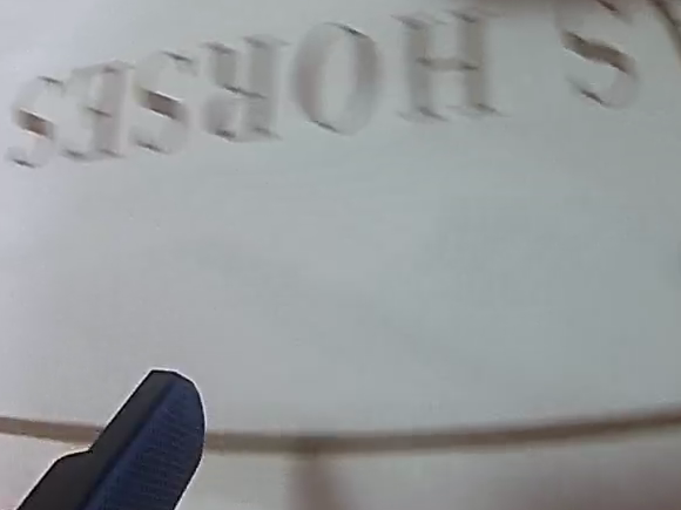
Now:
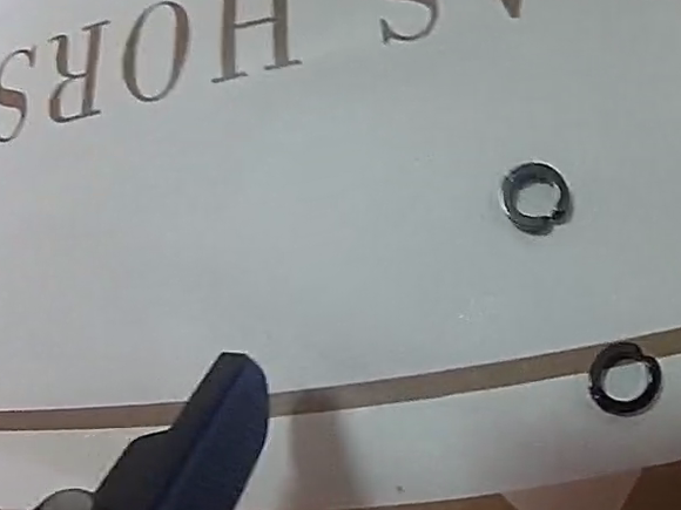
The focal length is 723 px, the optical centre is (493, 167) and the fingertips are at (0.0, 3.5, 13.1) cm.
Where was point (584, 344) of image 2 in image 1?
out of view
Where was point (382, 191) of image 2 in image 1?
[578, 246]
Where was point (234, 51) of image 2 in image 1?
[428, 91]
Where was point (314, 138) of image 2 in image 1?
[512, 188]
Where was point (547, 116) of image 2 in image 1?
out of view
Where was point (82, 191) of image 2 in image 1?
[242, 214]
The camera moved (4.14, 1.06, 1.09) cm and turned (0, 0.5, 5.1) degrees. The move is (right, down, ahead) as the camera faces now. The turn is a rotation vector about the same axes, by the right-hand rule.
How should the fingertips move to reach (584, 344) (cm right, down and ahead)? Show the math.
In image 1: out of view, so can't triangulate
Estimated depth ≈ 13.3 cm
Right of the camera = (x − centre x) × depth / focal length = (584 − 493) × 13.3 / 723 = 1.7 cm
Down from the camera = (y − centre y) × depth / focal length = (344 − 167) × 13.3 / 723 = 3.3 cm
From the fingertips = (right, down, depth) − fingertips = (1.7, 3.3, 13.3) − (0.0, 3.5, 13.1) = (1.7, -0.2, 0.2) cm
Would the fingertips close on that exact spot? yes
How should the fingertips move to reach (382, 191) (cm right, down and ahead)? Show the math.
In image 1: (578, 246)
Lens distortion: small
With the camera's turn undone = (578, 246) rotated by (0, -0.5, -5.1) degrees = (578, 238)
Disparity in x = 578 − 382 = 196 px
Pixels from centre = 578 − 493 = 85 px
Depth = (focal length × move right − pixels from centre × move ahead) / disparity = (723 × 4.14 − 85 × 1.09) / 196 = (2993.22 − 92.65) / 196 = 2900.57 / 196 = 14.8 cm
Right of the camera = (x − centre x) × depth / focal length = (382 − 493) × 14.8 / 723 = -2.3 cm
Down from the camera = (y − centre y) × depth / focal length = (191 − 167) × 14.8 / 723 = 0.5 cm
From the fingertips = (right, down, depth) − fingertips = (-2.3, 0.5, 14.8) − (0.0, 3.5, 13.1) = (-2.3, -3.0, 1.7) cm
Would the fingertips close on that exact spot? no
